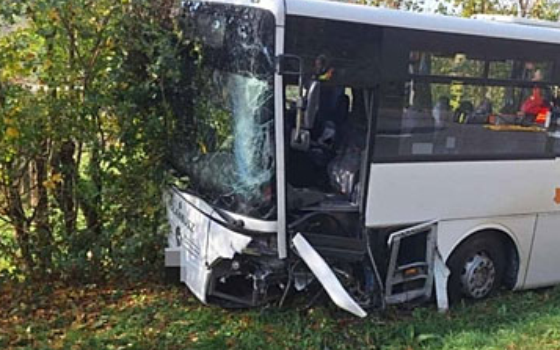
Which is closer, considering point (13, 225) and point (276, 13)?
point (276, 13)

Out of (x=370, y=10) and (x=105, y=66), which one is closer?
(x=370, y=10)

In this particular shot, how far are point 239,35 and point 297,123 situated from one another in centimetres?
98

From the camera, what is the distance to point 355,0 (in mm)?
14063

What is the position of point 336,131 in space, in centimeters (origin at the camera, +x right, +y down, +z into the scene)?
(52, -41, 622)

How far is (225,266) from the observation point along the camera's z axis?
5754 mm

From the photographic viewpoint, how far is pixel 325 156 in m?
6.30

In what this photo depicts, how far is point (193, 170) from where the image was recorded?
250 inches

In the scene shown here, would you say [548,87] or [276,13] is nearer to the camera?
[276,13]

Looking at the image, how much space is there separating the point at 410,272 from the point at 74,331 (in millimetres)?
2975

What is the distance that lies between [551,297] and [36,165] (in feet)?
18.1

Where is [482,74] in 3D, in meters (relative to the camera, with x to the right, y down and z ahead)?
(1.89, -0.94, 6.17)

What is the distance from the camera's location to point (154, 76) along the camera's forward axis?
6.50m

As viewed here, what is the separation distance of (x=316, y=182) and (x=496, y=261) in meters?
2.14

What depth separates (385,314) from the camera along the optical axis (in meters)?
6.39

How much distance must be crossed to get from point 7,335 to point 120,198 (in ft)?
5.62

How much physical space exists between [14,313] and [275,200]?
9.45ft

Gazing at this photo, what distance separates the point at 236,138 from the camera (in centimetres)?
570

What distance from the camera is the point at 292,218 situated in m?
5.47

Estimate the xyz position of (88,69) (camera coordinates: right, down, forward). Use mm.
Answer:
(-1831, -1014, 6784)

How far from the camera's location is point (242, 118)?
5.63 meters
